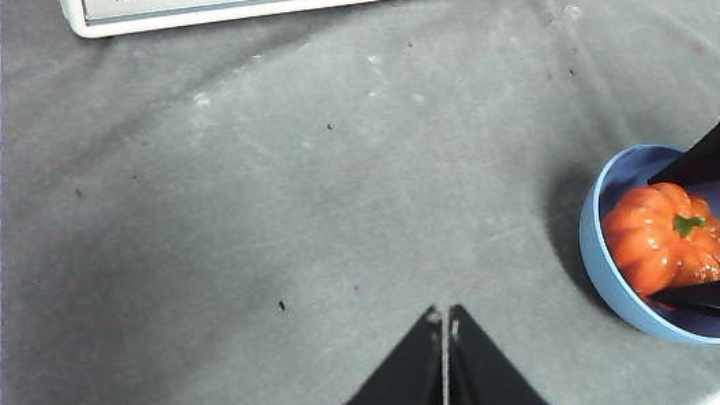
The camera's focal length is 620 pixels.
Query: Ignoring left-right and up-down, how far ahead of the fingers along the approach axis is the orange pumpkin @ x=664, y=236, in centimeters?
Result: 24.4cm.
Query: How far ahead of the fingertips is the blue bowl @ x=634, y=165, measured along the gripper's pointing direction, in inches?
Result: Something like 12.0in.
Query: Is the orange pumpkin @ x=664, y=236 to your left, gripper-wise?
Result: no
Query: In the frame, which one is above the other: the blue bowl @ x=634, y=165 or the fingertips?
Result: In the frame, the blue bowl @ x=634, y=165 is above the fingertips.
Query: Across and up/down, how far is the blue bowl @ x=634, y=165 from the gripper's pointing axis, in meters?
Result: Shift 0.130m right and 0.073m down.
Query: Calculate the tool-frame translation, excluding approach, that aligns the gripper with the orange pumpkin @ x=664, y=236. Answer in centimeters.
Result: Go 13.5cm right and 9.9cm down.
